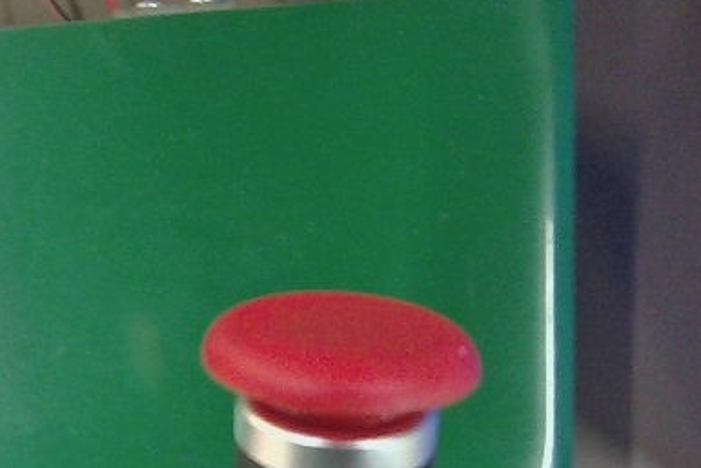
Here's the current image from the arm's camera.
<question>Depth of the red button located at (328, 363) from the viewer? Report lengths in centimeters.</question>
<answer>12.1 cm</answer>
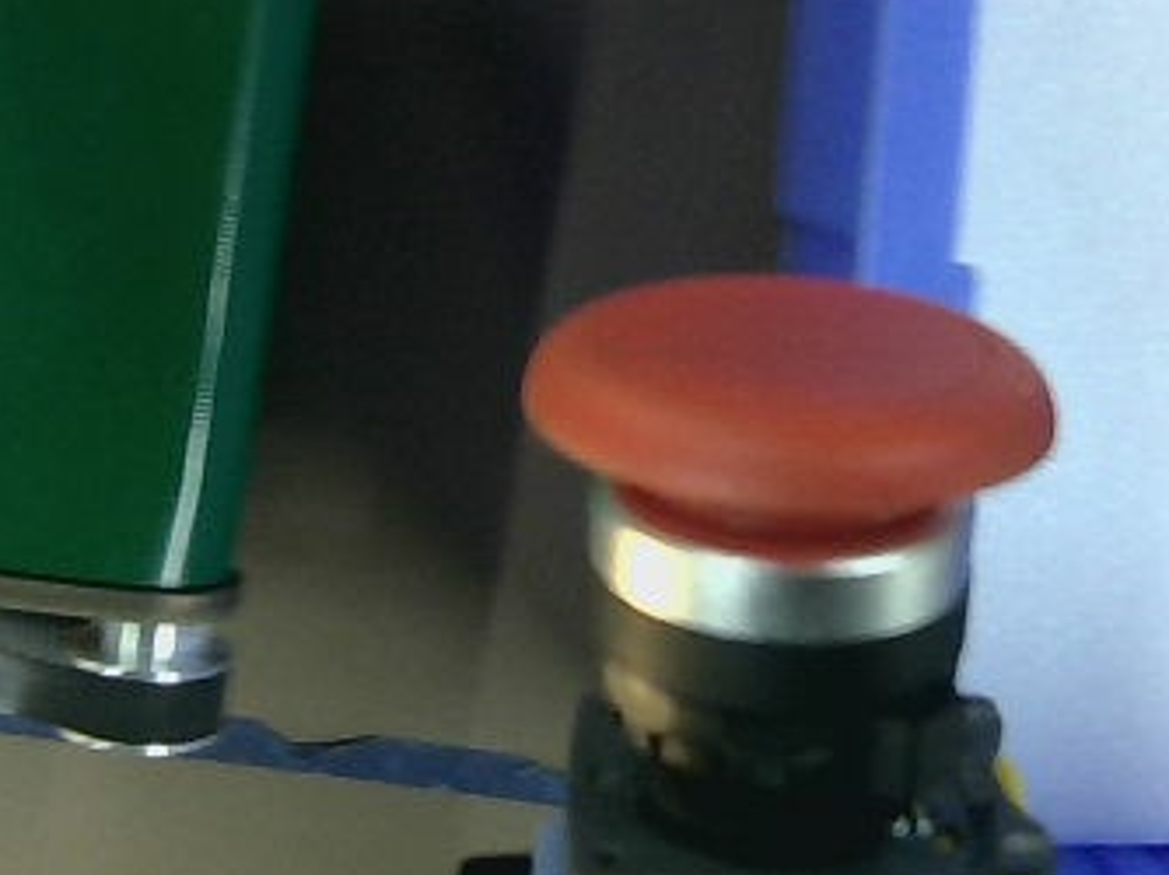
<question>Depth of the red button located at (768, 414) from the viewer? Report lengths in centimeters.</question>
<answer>12.1 cm</answer>
